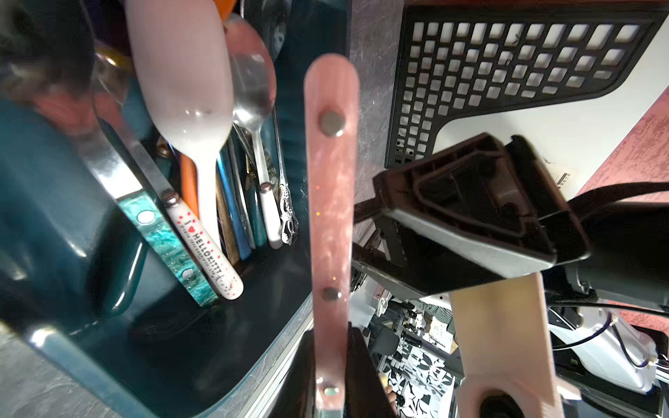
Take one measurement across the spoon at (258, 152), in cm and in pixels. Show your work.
True size ≈ 15.1 cm
Opposite edges: (246, 22), (267, 241)
Size in the image = √((267 - 246)² + (241 - 22)²) = 220 px
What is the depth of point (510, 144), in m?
0.13
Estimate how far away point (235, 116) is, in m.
0.13
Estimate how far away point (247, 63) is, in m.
0.12
